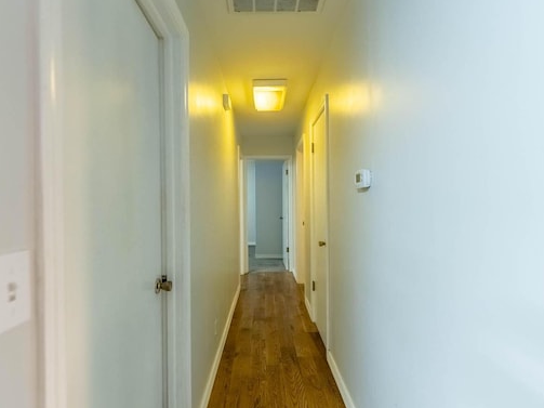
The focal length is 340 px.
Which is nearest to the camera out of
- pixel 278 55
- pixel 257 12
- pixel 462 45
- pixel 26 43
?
pixel 26 43

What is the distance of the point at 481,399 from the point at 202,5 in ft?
7.04

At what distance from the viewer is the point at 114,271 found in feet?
3.14

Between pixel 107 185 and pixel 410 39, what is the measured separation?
1.07m

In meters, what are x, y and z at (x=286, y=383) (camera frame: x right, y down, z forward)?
(0.09, 1.19, 2.27)

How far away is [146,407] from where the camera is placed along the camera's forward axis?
1248 mm

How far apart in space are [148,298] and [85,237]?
1.88 feet

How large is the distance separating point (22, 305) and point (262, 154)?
4948 mm

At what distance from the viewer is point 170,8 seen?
129 cm

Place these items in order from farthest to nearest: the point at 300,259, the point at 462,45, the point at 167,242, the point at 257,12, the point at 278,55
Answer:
the point at 300,259
the point at 278,55
the point at 257,12
the point at 167,242
the point at 462,45

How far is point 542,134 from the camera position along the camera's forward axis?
62 cm

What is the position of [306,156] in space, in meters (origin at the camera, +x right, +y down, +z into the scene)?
(0.39, -0.54, 3.85)

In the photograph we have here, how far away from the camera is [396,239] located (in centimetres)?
130

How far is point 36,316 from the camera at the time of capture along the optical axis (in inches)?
21.6

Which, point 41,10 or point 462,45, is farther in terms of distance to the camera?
point 462,45

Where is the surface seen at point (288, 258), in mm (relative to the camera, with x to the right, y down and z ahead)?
(292, 981, 6210)

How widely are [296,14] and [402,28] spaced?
106 centimetres

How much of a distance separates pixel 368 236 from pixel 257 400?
48.8 inches

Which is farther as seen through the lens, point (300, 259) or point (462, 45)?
point (300, 259)

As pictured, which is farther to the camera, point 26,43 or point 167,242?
point 167,242

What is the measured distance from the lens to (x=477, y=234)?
81 cm

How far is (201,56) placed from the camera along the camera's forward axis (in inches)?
78.1

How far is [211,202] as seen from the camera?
2.36 meters
